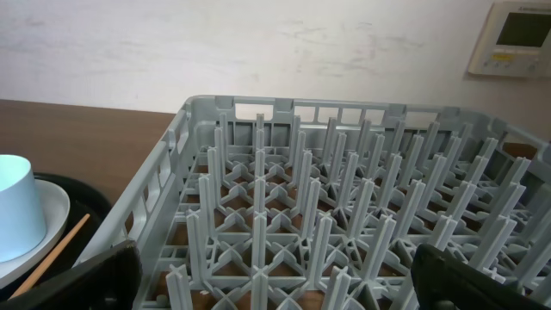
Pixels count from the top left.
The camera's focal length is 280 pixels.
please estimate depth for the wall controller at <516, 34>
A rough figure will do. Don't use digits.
Fifty-three centimetres
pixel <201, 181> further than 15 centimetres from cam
Yes
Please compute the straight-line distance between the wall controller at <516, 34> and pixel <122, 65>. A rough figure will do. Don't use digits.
Seventy-nine centimetres
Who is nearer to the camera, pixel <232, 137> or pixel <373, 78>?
Pixel <232, 137>
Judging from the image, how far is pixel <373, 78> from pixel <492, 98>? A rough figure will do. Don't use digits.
Twenty-six centimetres
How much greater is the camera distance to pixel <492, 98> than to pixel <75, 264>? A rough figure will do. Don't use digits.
Forty-three centimetres
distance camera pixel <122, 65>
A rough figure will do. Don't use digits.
Fifty-nine centimetres
